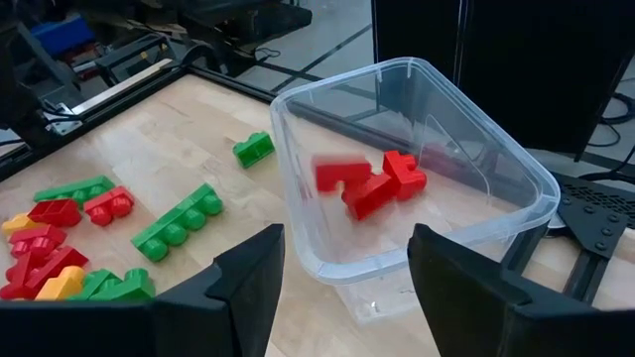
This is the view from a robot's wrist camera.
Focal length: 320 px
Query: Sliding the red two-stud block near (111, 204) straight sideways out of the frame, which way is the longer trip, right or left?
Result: right
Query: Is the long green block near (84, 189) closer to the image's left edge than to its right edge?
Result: yes
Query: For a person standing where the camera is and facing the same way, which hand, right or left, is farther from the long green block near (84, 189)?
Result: right
